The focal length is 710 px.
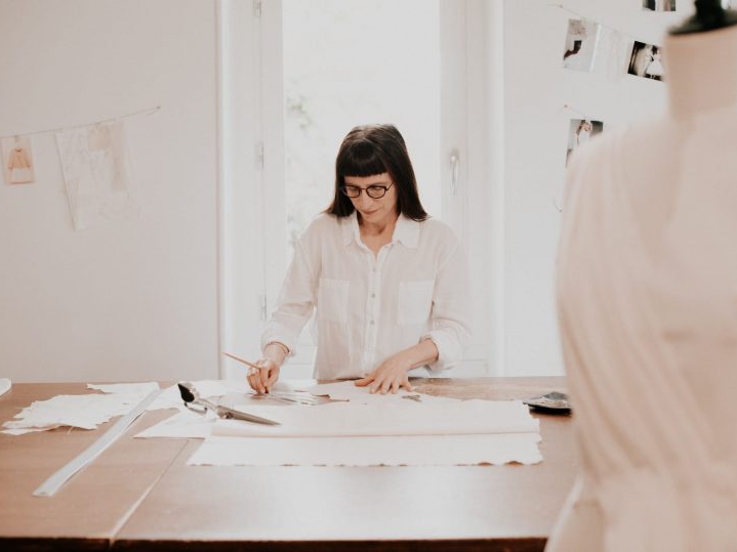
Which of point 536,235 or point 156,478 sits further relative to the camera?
point 536,235

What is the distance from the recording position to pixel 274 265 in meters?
3.14

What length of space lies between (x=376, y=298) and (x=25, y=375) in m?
1.71

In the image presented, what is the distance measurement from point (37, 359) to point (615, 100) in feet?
8.76

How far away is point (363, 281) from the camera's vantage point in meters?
2.27

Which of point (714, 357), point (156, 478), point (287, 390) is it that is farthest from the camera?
point (287, 390)

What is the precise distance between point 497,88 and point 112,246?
1.75m

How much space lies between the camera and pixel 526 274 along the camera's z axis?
300cm

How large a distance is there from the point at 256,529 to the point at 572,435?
0.70m

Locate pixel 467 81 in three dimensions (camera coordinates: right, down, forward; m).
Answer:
(0.44, -0.85, 3.12)

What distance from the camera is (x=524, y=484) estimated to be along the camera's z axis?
116cm

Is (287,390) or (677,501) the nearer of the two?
(677,501)

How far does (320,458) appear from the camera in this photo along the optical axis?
1299mm

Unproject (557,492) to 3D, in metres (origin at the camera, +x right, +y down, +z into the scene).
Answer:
(0.30, 0.34, 1.13)

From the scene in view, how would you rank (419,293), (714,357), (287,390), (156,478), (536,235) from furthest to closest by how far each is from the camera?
(536,235)
(419,293)
(287,390)
(156,478)
(714,357)

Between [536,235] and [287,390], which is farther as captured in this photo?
[536,235]

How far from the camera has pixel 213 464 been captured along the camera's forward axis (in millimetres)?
1282

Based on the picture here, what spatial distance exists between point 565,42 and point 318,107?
3.54 ft

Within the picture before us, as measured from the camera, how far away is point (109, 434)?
146cm

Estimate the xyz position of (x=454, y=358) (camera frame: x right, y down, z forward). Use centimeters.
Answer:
(25, 24, 208)

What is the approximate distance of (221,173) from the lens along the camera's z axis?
2.96 meters

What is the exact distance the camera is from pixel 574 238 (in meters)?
0.78

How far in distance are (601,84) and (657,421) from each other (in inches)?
99.7
